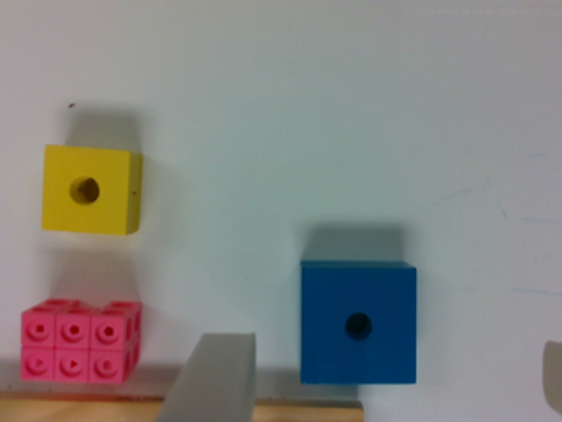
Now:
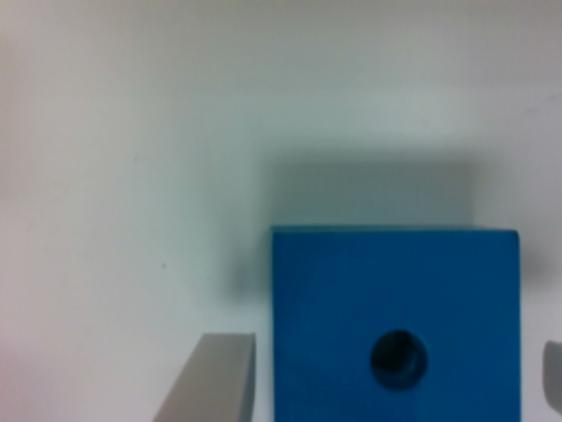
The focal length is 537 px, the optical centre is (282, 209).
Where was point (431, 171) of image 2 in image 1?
[371, 236]
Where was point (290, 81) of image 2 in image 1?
[309, 196]
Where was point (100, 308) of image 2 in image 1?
[226, 292]
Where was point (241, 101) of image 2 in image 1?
[287, 204]
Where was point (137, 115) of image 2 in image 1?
[243, 210]
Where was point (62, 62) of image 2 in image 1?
[212, 187]
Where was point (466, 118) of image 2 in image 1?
[387, 212]
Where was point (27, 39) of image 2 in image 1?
[197, 178]
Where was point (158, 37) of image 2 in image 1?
[252, 177]
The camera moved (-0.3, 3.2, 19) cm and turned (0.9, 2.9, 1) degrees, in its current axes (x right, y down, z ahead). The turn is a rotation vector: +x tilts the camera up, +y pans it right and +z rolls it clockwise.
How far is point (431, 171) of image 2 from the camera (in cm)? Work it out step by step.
Match in image 1: (371, 236)
Lens distortion: small
Corrected for the turn = (371, 236) rotated by (-0.9, -2.9, -1) degrees = (344, 243)
Parallax in x = 344 - 431 = -87 px
Pixels from centre = 344 - 282 = 62 px
Depth = (focal length · move right - pixels from centre · move ahead) / parallax = (537 · (-0.3) - 62 · 19) / (-87) = (-161.1 - 1178) / (-87) = -1339.1 / (-87) = 15.4 cm
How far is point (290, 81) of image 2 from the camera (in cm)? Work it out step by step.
Match in image 1: (309, 196)
Lens distortion: small
Corrected for the turn = (309, 196) rotated by (-0.9, -2.9, -1) degrees = (282, 204)
Parallax in y = 204 - 81 = 123 px
Pixels from centre = 204 - 209 = -5 px
Depth = (focal length · move down - pixels from centre · move ahead) / parallax = (537 · 3.2 - (-5) · 19) / 123 = (1718.4 - (-95)) / 123 = 1813.4 / 123 = 14.7 cm
